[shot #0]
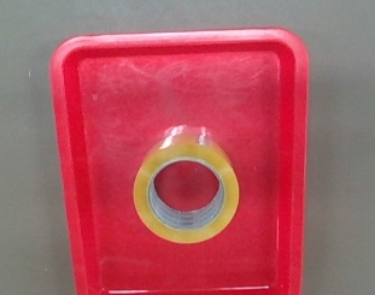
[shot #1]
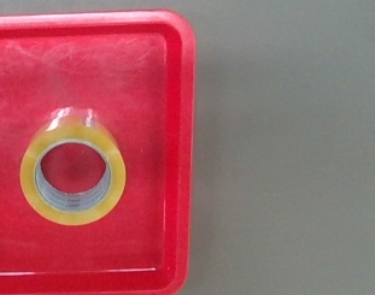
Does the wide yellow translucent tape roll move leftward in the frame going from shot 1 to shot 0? no
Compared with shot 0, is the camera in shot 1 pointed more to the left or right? right
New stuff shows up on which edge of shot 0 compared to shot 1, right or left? left
